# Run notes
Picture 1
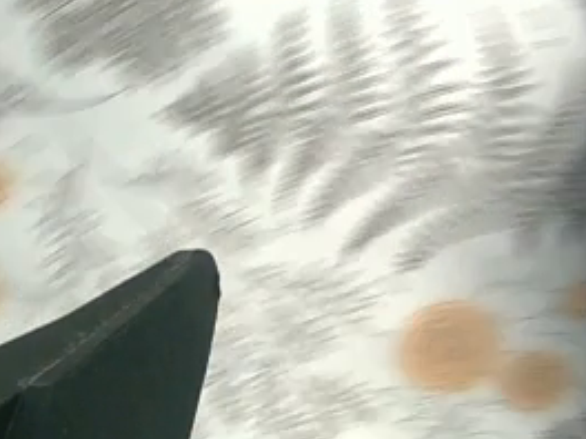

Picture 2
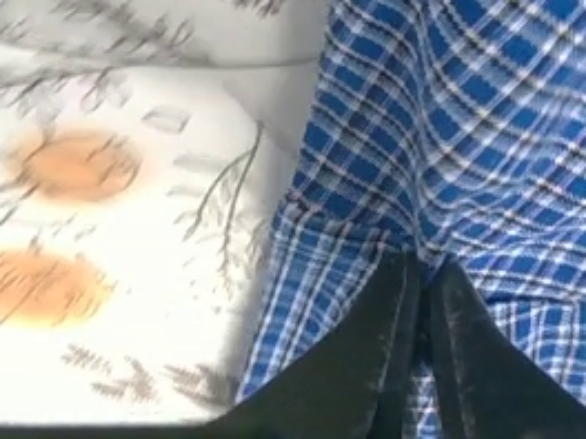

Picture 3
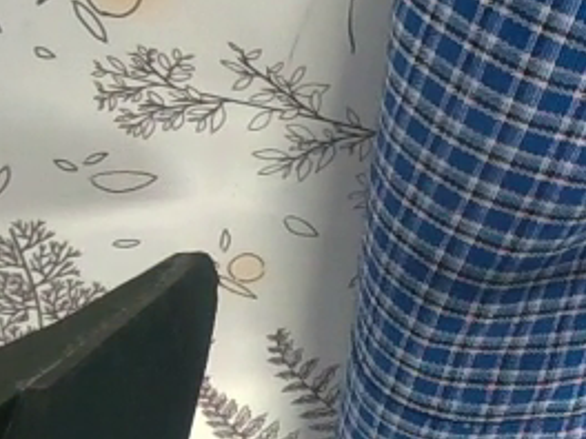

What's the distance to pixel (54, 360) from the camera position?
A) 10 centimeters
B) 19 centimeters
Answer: A)
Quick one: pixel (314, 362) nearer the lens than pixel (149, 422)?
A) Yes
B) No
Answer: B)
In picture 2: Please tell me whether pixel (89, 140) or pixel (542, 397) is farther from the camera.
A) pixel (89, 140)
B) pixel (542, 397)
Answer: A)
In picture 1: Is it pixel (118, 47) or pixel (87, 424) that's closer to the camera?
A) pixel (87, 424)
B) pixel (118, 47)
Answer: A)
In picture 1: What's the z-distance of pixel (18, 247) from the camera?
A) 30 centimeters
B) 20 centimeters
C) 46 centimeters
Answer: A)
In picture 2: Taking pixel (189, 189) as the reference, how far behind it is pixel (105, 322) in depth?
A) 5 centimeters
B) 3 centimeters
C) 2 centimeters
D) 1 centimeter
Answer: B)
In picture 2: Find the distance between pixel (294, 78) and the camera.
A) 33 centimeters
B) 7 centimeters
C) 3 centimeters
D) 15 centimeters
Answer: D)
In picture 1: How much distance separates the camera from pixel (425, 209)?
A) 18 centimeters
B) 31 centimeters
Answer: B)
